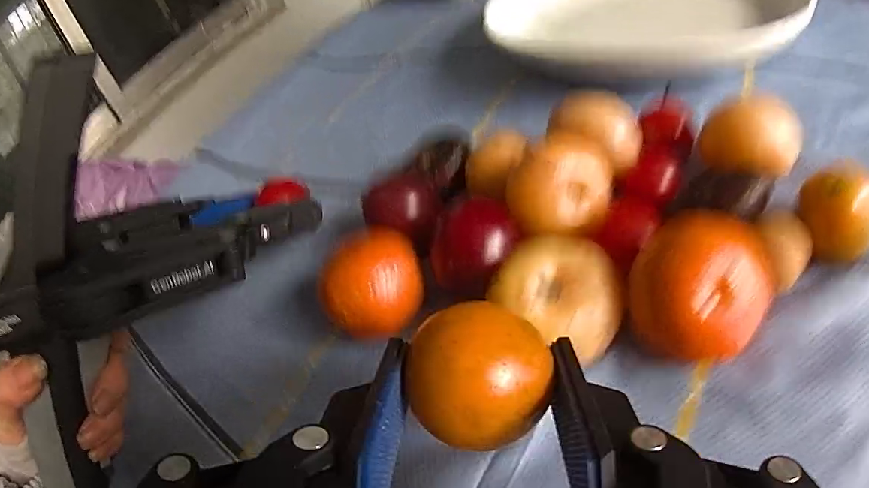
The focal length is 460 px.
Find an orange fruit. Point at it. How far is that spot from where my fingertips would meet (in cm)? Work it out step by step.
Where the fingertips would meet: pixel (481, 364), depth ≈ 12.9 cm
Orange fruit: pixel (478, 365), depth ≈ 9.9 cm
Forward = object depth − fingertip depth = 9.9 − 12.9 = -3.0 cm
Right of the fingertips ≈ -0.1 cm
Down from the fingertips ≈ -0.8 cm
Distance = √(forward² + right² + down²) = √((-3.0)² + (-0.1)² + (-0.8)²) = 3.1 cm
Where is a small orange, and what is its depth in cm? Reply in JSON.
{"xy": [703, 290], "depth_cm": 12.7}
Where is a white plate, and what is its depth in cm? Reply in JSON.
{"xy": [641, 9], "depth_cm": 33.0}
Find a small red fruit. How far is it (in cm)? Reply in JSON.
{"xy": [632, 219], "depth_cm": 16.9}
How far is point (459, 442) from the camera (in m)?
0.101
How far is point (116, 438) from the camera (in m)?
0.155
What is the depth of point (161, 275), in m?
0.129
